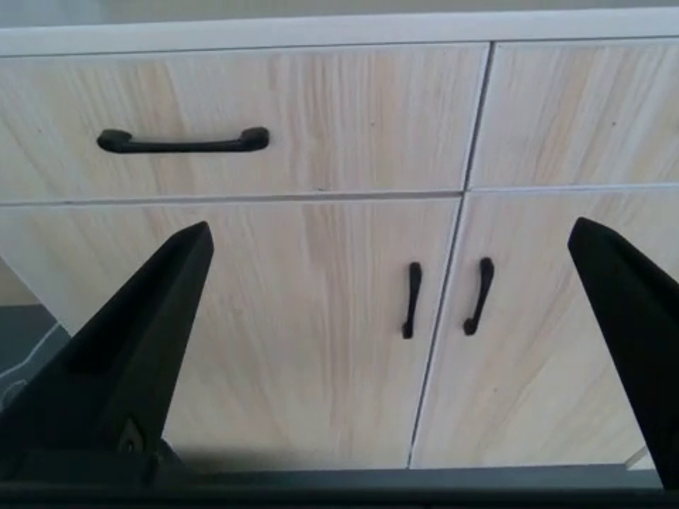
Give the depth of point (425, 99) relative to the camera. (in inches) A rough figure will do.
I'd estimate 13 inches.

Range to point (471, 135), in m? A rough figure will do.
Looks like 0.37 meters.

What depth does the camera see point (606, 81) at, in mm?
It's about 335 millimeters away.

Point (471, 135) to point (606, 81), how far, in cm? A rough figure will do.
Close to 10 centimeters.

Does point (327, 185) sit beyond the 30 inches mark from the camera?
No

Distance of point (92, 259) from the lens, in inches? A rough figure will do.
Roughly 19 inches from the viewpoint.

